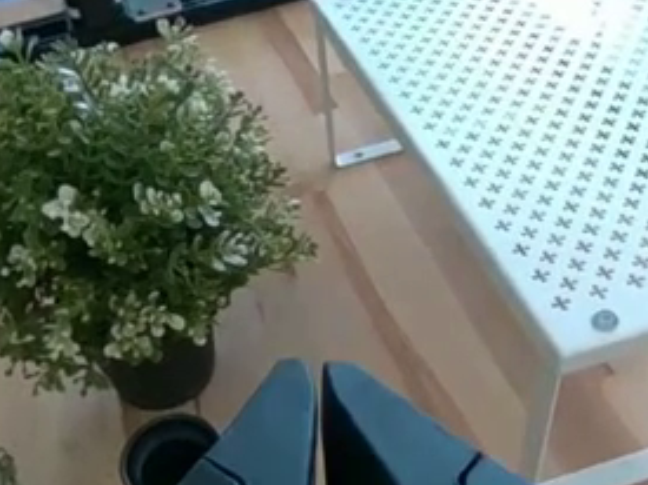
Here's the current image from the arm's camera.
The point at (413, 45) is at a depth of 45.8cm.
The point at (486, 241) is at a depth of 33.6cm.
The range from the camera to the point at (331, 351) is 47.5cm.
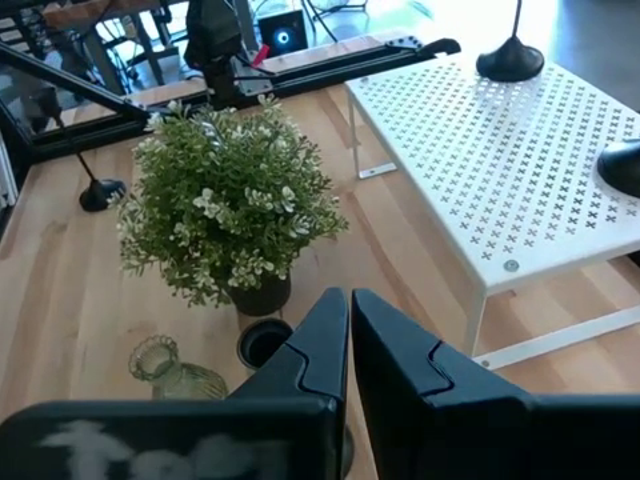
The point at (68, 147) is at a depth of 75.8cm.
The point at (536, 263) is at a depth of 29.1cm.
The range from the camera to the point at (564, 59) is 245.3cm.
